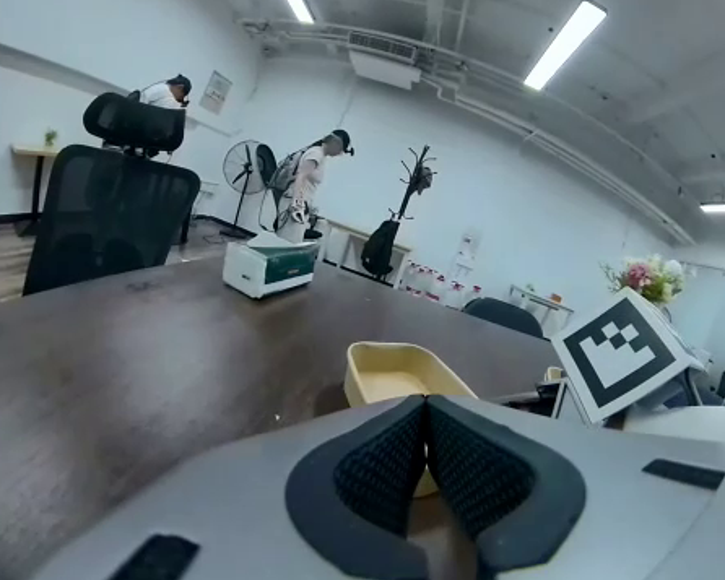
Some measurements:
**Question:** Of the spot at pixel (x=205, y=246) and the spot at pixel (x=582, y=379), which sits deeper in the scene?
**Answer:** The spot at pixel (x=205, y=246).

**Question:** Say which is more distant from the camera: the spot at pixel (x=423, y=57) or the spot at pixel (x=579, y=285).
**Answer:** The spot at pixel (x=579, y=285).

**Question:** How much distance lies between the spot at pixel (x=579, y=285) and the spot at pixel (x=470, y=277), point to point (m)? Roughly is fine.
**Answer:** 1.8 meters.

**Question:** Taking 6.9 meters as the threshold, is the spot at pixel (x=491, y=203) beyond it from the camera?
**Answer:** No.

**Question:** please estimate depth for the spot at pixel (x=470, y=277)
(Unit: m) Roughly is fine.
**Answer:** 3.1 meters.

